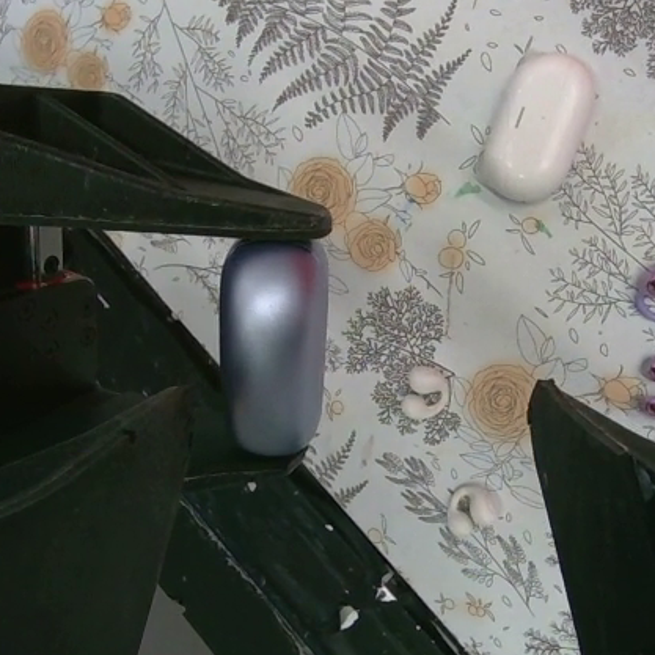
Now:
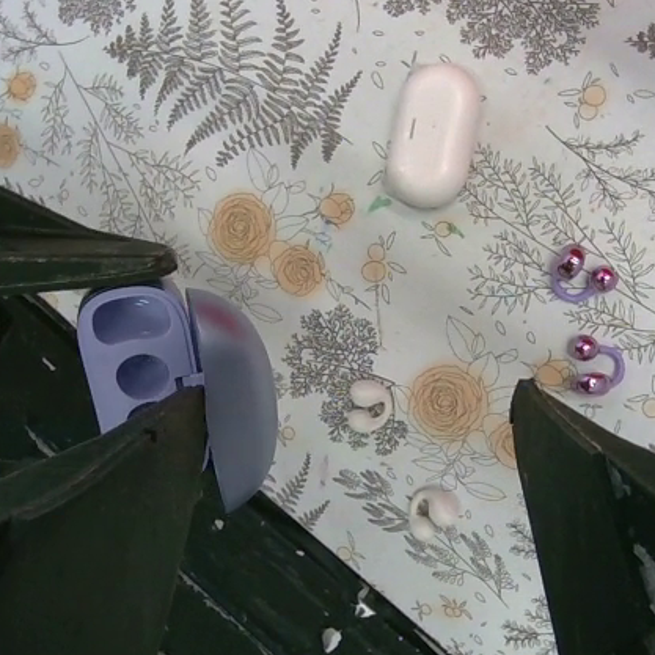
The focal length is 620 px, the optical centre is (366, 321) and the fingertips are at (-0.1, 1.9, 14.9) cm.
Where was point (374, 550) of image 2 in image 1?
[406, 537]
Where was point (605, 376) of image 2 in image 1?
out of view
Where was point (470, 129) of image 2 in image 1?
[579, 127]
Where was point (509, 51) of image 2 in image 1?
[632, 50]
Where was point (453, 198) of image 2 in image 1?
[547, 195]
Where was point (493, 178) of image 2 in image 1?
[592, 180]
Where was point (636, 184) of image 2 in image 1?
out of view
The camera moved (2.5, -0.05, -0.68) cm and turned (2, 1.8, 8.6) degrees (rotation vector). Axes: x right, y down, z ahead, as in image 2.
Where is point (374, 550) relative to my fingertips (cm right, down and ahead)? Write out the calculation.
In image 1: (406, 537)
Lens distortion: small
Without the rotation = (406, 537) rotated by (-2, -1.8, -8.6) degrees = (421, 554)
Parallax in x = 421 - 374 = 47 px
Pixels from centre = 421 - 366 = 55 px
Depth = (focal length * move right - pixels from centre * move ahead) / parallax = (620 * 2.5 - 55 * (-0.68)) / 47 = (1550 - (-37.4)) / 47 = 1587.4 / 47 = 33.8 cm
Right of the camera = (x - centre x) * depth / focal length = (374 - 366) * 33.8 / 620 = 0.4 cm
Down from the camera = (y - centre y) * depth / focal length = (550 - 321) * 33.8 / 620 = 12.5 cm
Offset = (right, down, depth) - fingertips = (0.4, 12.5, 33.8) - (-0.1, 1.9, 14.9) = (0.5, 10.6, 18.9) cm
Would closing now pinch that exact spot? no
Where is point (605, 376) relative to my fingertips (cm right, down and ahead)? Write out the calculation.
In image 1: out of view, so can't triangulate
Depth: about 28.4 cm
Right of the camera = (x - centre x) * depth / focal length = (605 - 366) * 28.4 / 620 = 10.9 cm
Down from the camera = (y - centre y) * depth / focal length = (376 - 321) * 28.4 / 620 = 2.5 cm
Offset = (right, down, depth) - fingertips = (10.9, 2.5, 28.4) - (-0.1, 1.9, 14.9) = (11.0, 0.6, 13.5) cm
Would closing now pinch that exact spot? no
